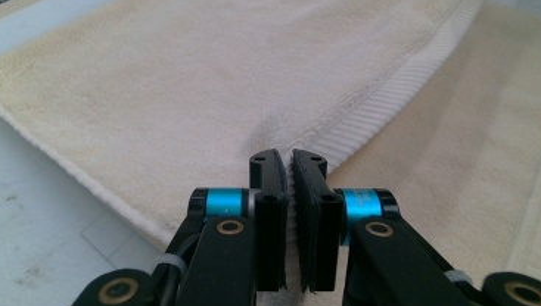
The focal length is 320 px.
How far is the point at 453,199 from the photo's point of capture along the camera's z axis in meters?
0.185

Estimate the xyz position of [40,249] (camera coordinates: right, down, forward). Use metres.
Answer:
(-0.121, 0.051, 0.160)

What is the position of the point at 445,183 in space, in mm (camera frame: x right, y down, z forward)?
(103, 18, 192)

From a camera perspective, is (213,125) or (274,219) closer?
(274,219)

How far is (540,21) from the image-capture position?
303mm

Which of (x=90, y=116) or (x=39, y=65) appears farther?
(x=39, y=65)

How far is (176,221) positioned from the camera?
0.561ft

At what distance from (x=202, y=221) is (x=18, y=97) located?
233 millimetres

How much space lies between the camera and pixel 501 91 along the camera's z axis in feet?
0.799

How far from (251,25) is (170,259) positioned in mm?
262

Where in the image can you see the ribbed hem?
(384, 89)

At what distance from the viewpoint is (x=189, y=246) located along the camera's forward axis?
0.236ft

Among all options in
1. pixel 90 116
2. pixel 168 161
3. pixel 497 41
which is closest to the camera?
pixel 168 161

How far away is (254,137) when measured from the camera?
0.679 feet

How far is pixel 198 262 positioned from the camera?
0.195ft

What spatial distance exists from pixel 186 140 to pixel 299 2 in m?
0.182

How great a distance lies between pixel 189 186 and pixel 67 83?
0.473 ft

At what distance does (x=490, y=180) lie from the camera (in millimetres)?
194
